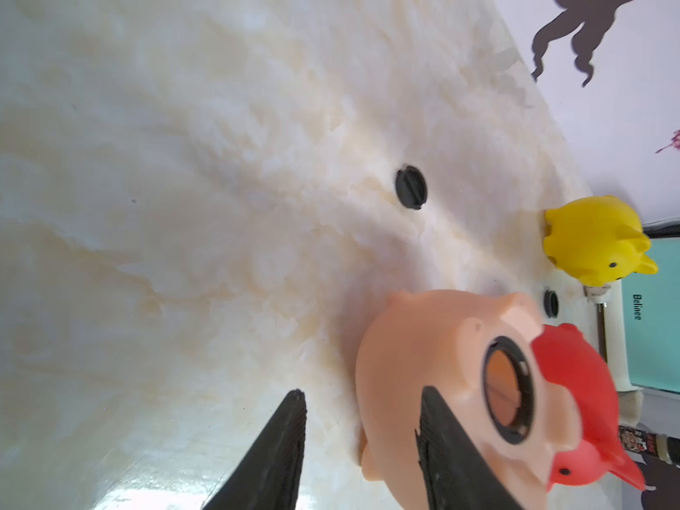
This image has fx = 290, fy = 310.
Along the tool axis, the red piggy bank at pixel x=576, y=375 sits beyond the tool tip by 9 centimeters.
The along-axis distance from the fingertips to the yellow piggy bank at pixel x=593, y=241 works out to 27 centimeters.
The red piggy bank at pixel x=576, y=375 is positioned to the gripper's right.
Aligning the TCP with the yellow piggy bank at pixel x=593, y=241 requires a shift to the right.
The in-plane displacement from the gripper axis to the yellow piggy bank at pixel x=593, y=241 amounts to 30 centimeters right and 7 centimeters down.
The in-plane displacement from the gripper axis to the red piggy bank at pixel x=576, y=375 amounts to 16 centimeters right and 9 centimeters down.
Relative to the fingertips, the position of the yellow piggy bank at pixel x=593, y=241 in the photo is higher.
